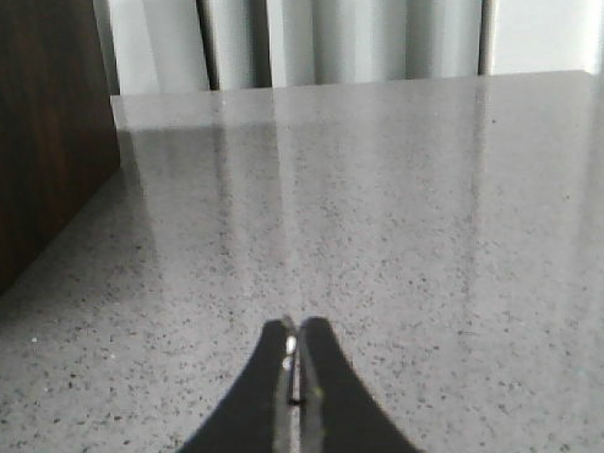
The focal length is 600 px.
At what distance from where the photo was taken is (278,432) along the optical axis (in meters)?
0.079

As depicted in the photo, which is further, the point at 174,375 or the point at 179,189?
the point at 179,189

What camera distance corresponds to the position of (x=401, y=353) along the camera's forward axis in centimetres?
26.3

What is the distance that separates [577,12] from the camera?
2.267ft

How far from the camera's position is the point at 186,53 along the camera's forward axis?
0.714 m

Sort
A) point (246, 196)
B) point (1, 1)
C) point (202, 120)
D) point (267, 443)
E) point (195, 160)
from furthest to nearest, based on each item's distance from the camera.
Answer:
point (202, 120)
point (195, 160)
point (246, 196)
point (1, 1)
point (267, 443)

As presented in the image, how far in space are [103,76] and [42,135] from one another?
0.115 meters

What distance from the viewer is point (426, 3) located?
70.7 centimetres

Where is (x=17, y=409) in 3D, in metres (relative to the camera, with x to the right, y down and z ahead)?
(-0.113, 0.073, 0.245)

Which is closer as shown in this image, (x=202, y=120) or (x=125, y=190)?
(x=125, y=190)

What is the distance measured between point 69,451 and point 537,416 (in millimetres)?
172

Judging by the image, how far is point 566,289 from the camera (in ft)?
0.988

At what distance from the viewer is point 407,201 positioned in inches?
16.10

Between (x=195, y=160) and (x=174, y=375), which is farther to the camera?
(x=195, y=160)

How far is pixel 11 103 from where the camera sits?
12.85 inches

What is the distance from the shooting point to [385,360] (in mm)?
260

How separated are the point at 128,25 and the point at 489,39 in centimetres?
43.1

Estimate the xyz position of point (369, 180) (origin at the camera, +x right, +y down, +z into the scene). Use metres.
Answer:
(0.051, -0.035, 0.448)

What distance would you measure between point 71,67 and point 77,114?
0.103 ft

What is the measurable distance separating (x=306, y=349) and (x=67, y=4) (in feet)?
1.234

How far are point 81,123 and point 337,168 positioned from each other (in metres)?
0.193

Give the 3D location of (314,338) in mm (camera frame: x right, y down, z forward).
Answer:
(2, 19, 105)

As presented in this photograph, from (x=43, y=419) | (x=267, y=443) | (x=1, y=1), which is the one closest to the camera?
(x=267, y=443)
